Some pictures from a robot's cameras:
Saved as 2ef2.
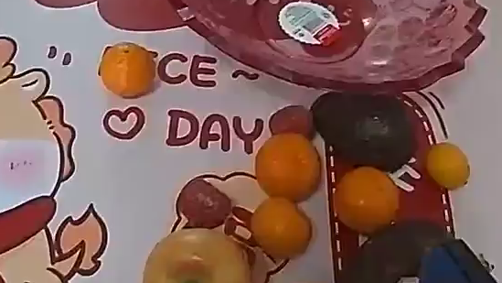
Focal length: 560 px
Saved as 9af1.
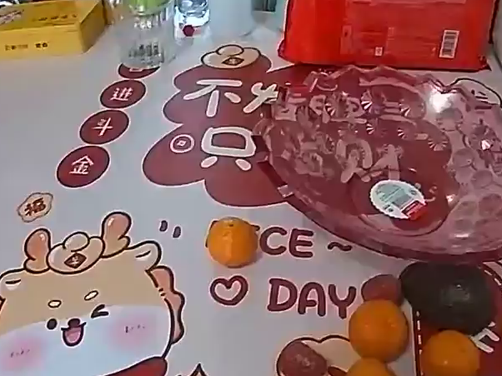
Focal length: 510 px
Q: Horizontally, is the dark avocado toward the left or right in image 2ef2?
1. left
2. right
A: 2.
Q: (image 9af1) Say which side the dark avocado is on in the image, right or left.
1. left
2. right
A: 2.
